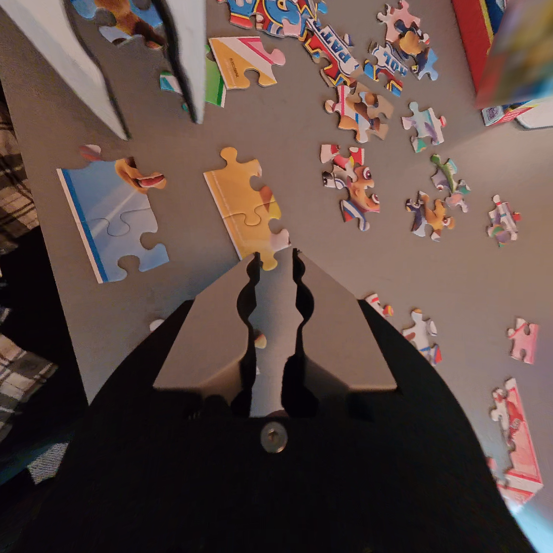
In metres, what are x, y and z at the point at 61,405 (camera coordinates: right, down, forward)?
(-0.212, 0.127, 0.229)

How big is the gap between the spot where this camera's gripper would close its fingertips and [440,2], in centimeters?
30.2

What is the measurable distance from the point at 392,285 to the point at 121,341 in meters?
0.197

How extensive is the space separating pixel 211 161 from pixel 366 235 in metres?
0.129

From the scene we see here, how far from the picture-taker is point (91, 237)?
0.131 metres

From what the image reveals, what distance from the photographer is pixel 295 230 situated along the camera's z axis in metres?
0.169

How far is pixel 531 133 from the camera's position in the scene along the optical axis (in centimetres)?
25.7

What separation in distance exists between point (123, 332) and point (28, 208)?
0.661 ft

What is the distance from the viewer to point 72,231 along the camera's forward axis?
0.129 meters

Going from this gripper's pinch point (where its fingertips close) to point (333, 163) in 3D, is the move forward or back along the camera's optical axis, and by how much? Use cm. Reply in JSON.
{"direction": "forward", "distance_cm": 2.8}

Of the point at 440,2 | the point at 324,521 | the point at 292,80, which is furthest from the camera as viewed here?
the point at 440,2

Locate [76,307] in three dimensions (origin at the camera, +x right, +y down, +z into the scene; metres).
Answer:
(-0.111, 0.017, 0.128)

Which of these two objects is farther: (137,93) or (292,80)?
(292,80)

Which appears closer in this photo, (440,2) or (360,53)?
(360,53)

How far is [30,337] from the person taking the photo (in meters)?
0.211

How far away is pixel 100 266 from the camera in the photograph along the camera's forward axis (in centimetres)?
13.2

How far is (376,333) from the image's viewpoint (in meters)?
0.080

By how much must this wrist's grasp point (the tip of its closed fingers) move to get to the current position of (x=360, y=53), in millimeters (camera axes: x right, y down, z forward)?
(70, -171, 41)

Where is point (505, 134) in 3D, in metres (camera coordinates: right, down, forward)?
(0.242, -0.149, 0.244)

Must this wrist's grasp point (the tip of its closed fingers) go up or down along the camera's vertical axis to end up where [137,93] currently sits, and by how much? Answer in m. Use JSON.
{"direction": "up", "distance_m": 0.097}

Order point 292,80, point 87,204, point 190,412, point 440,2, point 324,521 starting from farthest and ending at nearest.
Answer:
point 440,2
point 292,80
point 87,204
point 190,412
point 324,521

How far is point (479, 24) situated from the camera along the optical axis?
21.3 cm

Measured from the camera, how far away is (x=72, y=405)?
233 mm

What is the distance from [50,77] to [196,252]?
12.2 centimetres

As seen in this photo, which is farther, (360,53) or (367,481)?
(360,53)

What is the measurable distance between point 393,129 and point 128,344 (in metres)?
0.259

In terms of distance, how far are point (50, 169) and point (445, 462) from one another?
20.3 cm
